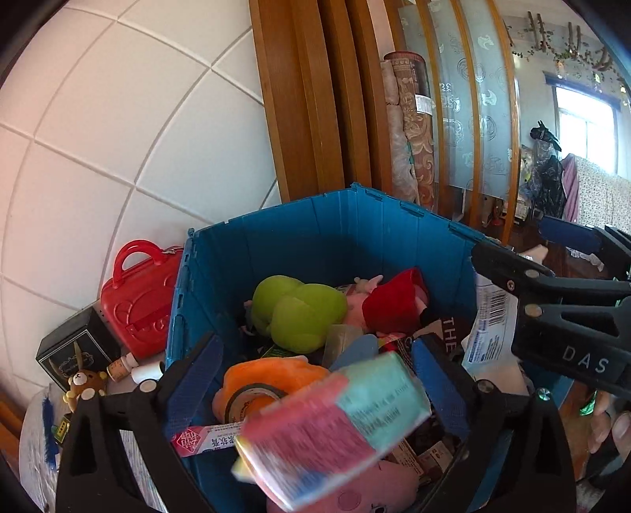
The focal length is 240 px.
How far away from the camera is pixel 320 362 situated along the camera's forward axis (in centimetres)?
36.9

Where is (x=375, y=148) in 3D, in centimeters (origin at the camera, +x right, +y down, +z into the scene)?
(22.9, -44.6, 81.2)

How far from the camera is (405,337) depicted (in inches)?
12.65

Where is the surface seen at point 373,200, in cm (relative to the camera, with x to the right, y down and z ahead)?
(12.1, -13.8, 47.8)

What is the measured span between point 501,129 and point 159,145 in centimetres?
138.1

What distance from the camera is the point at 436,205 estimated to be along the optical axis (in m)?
1.163

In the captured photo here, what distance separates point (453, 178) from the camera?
112.3 centimetres

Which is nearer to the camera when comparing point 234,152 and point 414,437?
point 414,437

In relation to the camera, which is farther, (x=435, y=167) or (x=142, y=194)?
(x=435, y=167)

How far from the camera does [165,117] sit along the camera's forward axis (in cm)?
47.7

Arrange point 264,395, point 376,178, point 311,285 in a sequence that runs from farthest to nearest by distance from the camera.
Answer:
1. point 376,178
2. point 311,285
3. point 264,395

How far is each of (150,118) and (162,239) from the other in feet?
1.175

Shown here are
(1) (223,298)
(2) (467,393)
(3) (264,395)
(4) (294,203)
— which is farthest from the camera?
(4) (294,203)

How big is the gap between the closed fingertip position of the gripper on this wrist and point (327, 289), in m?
0.270

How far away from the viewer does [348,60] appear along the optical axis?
58.1cm

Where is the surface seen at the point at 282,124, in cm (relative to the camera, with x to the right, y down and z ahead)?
(-9.2, -40.6, 59.9)

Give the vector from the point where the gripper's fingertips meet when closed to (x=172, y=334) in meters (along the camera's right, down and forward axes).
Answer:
(-0.133, 0.029, 0.064)

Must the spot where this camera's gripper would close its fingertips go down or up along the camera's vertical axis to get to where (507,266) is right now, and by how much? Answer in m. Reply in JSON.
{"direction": "up", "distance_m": 0.035}

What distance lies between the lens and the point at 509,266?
0.289ft

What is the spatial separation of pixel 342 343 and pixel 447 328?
0.475 feet

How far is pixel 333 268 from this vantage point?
0.617 m

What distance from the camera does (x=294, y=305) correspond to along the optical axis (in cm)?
37.6

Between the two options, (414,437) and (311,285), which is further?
(311,285)

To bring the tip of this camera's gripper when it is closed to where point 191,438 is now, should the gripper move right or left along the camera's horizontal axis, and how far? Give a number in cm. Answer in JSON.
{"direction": "left", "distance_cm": 7.7}

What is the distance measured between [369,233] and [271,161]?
0.440 metres

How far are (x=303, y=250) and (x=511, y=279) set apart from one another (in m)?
0.501

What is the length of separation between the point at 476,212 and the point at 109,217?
60.04 inches
